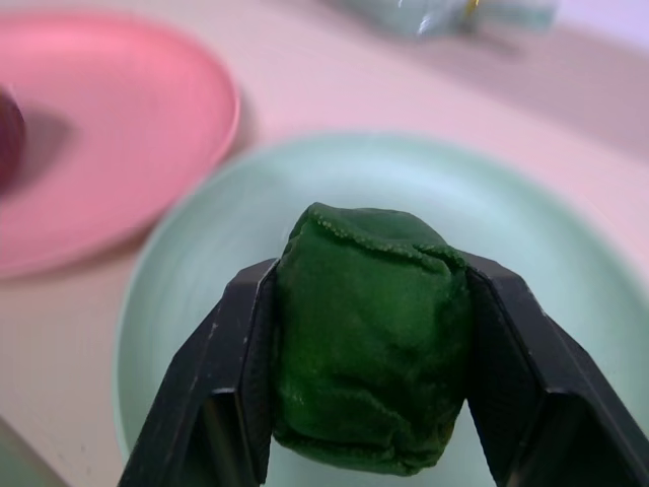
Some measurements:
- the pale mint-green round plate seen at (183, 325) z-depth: 15 cm
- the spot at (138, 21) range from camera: 24 cm
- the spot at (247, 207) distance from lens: 18 cm
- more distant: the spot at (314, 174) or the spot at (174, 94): the spot at (174, 94)
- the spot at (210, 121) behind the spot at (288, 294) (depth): 14 cm
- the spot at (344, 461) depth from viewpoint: 7 cm
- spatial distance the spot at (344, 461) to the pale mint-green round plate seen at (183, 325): 9 cm
